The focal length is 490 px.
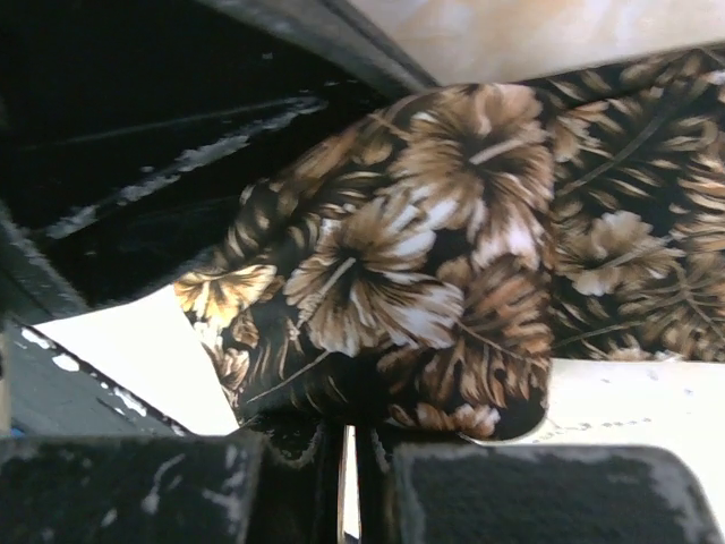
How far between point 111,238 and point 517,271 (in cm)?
6.7

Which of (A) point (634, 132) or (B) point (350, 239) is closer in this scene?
(B) point (350, 239)

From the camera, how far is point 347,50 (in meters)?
0.074

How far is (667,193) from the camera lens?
0.100 meters

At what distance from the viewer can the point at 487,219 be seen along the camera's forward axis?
0.074 m

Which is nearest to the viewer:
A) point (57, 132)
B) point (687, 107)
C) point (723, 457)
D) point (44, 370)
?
point (57, 132)

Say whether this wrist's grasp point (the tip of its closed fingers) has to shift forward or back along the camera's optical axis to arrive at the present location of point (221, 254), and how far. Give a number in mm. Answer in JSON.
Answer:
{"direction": "back", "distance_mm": 55}

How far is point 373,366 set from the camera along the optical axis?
7.6cm

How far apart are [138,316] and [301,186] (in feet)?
0.396

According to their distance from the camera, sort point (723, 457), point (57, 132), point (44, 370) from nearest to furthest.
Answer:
point (57, 132), point (723, 457), point (44, 370)

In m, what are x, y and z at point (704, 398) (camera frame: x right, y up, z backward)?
(0.088, -0.032, -0.123)

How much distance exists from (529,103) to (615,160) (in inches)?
1.53

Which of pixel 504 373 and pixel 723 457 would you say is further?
pixel 723 457

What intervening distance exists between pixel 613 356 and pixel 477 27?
84 mm

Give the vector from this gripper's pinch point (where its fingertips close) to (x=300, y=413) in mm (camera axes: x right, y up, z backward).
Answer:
(-8, -3, 64)

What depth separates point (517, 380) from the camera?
0.078 meters

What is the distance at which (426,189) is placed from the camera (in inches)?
2.91

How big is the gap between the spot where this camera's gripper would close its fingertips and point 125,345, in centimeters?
9.5

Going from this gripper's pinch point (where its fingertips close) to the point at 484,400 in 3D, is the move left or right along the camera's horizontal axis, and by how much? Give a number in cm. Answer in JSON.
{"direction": "right", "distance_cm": 2.2}

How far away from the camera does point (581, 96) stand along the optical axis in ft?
0.339

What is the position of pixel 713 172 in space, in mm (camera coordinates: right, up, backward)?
(70, 20, -96)

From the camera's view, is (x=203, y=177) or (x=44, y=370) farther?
(x=44, y=370)

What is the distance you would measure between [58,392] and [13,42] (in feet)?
0.635

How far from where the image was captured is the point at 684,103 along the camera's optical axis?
0.310 feet

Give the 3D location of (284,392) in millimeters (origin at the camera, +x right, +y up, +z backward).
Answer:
(-14, -21, -86)

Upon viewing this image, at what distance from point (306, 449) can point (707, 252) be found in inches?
3.63

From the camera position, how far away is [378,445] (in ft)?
0.231
